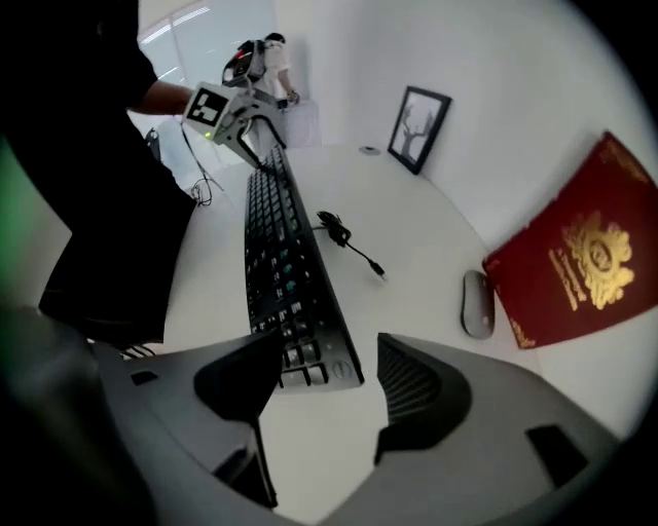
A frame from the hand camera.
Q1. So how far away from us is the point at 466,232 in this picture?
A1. ~24.7 cm.

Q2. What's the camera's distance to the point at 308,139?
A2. ~138.6 cm.

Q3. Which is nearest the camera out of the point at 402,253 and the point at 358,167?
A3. The point at 402,253.

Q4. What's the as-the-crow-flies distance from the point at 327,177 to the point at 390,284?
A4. ~28.1 cm.

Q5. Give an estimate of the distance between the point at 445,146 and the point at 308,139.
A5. ~158.7 cm.

